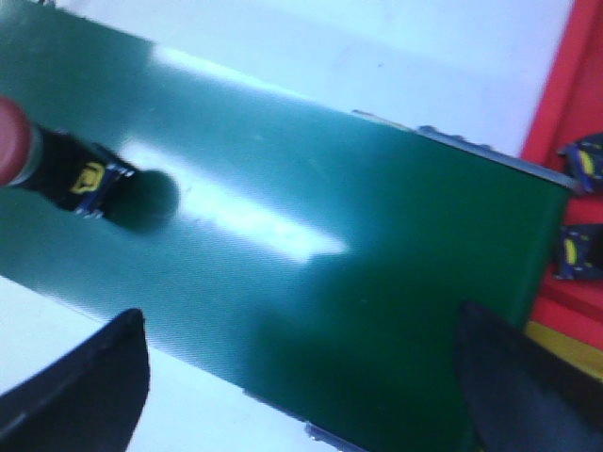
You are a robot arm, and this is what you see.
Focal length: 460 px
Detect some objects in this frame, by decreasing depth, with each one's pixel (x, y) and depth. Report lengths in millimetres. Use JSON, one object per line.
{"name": "red plastic tray", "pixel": [570, 109], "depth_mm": 287}
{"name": "green plastic tray", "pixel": [318, 262], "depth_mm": 226}
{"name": "black bottle", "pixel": [80, 177], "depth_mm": 210}

